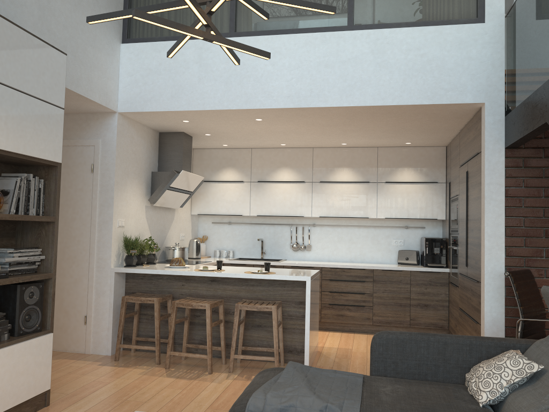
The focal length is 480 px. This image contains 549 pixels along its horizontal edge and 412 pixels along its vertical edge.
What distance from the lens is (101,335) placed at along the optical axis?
15.3 ft

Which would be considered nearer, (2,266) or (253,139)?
(2,266)

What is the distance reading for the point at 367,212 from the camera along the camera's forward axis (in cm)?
627

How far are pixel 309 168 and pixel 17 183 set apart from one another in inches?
157

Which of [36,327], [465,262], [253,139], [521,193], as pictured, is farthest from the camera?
[253,139]

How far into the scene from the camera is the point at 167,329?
477 cm

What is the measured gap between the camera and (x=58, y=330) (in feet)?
15.6

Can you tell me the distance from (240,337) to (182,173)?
2.01m

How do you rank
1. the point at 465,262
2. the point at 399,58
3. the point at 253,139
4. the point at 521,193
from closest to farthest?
1. the point at 521,193
2. the point at 399,58
3. the point at 465,262
4. the point at 253,139

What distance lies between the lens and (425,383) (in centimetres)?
270

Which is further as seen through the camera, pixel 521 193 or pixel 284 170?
pixel 284 170

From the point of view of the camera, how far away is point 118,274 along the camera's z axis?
4756 mm

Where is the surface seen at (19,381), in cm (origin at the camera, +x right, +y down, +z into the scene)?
(-161, 110, 300)

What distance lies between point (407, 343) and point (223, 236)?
14.5ft

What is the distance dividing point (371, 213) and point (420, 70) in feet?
7.97

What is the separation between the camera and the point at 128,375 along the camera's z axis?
4019 mm

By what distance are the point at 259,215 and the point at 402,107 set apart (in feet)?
9.27

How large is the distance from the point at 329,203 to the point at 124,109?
9.56 ft

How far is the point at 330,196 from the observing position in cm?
638

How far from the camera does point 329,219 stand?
6682 millimetres

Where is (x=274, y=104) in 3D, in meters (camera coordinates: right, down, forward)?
(0.00, -0.95, 4.45)

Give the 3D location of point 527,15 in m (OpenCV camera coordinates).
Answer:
(1.93, -1.46, 3.64)

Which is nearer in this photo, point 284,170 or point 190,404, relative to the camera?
point 190,404
